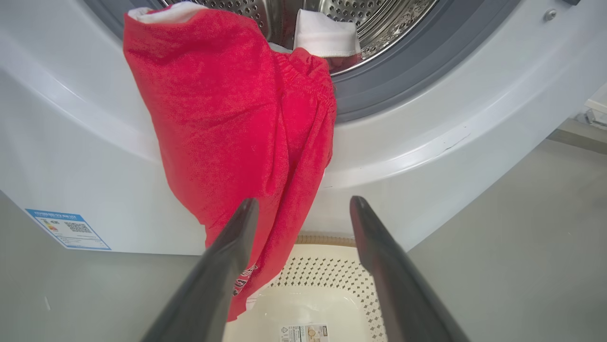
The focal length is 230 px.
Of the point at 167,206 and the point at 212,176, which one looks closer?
the point at 212,176

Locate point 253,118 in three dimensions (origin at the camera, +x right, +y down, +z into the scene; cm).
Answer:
(-3.7, -3.7, 17.7)

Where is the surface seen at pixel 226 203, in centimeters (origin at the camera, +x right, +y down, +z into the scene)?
(-6.4, 3.1, 19.6)

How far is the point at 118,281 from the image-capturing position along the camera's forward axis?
37.4cm

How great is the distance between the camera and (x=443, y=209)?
338 mm

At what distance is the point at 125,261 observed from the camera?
39.6 cm

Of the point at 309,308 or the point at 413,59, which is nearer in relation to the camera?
the point at 413,59

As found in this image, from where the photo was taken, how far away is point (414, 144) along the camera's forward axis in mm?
252

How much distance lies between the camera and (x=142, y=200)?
0.888 ft

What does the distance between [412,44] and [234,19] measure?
0.172 metres

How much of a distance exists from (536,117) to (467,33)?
121 mm

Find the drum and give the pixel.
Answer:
[389,19]

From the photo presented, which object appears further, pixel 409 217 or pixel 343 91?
pixel 409 217

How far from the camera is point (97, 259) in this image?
387 mm

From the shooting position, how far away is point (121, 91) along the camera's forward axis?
0.607ft

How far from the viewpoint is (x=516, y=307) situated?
0.487 m

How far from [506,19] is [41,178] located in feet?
1.489

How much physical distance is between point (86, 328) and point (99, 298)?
43 millimetres
